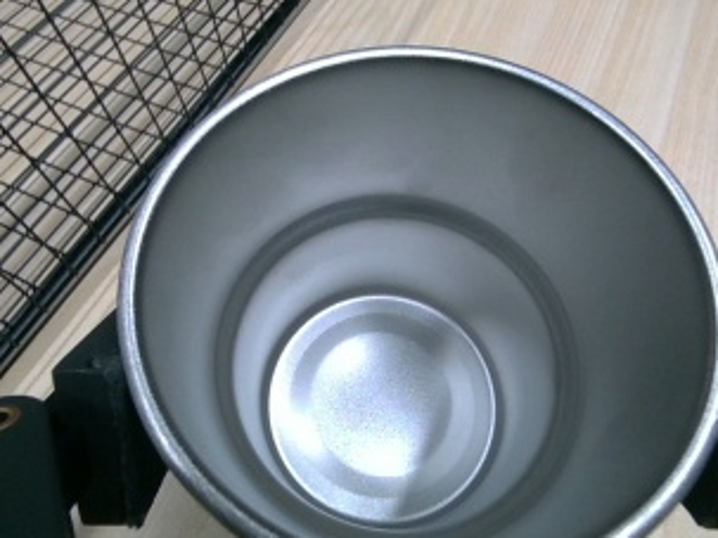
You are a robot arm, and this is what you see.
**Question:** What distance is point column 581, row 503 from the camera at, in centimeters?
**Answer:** roughly 6.6 cm

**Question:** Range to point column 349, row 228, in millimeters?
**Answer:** roughly 106 mm

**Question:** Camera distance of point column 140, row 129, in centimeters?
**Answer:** roughly 19.6 cm

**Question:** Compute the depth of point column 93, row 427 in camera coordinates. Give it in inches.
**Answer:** roughly 2.6 in

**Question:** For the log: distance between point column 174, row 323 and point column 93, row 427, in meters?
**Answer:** roughly 0.016 m

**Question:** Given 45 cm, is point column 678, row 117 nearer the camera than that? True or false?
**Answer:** true

